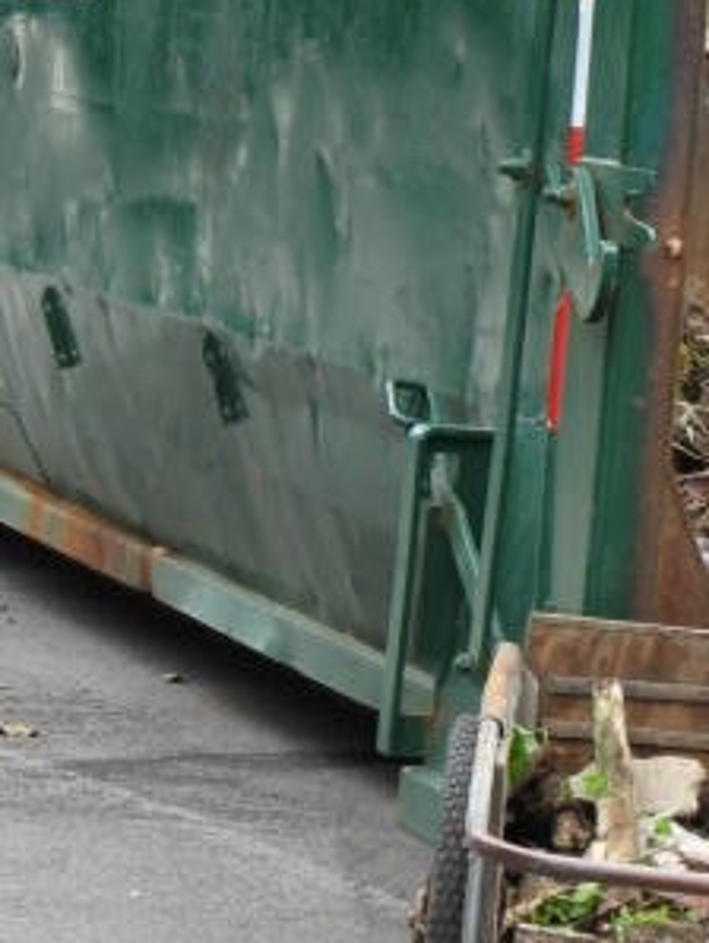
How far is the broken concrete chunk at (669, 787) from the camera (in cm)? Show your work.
Endpoints: (633, 780), (706, 780)
True span ~ 11.3 cm
Apparent span = 706 - 633 = 73 px
Focal length ~ 3260 px
Distance from the camera = focal length * true span / apparent span = 3260 * 11.3 / 73 = 504.6 cm
